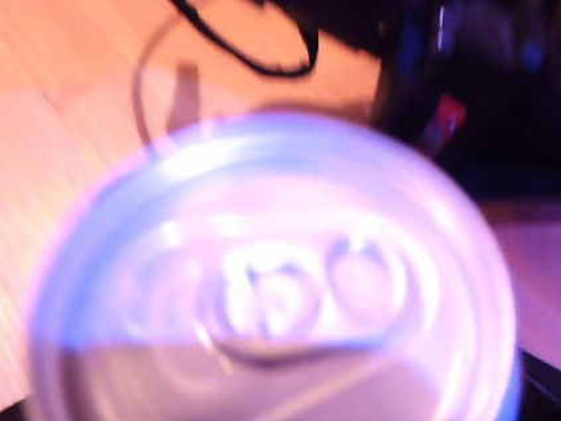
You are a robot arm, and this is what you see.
distance camera to the spot at pixel column 143, row 145: 24 centimetres.
the spot at pixel column 0, row 245 depth estimate: 22 centimetres.
distance from camera to the spot at pixel column 322, row 217: 8 centimetres.
the spot at pixel column 187, row 381 depth from viewpoint: 7 centimetres.
line length the spot at pixel column 0, row 245 to the spot at pixel column 372, row 412: 19 centimetres.
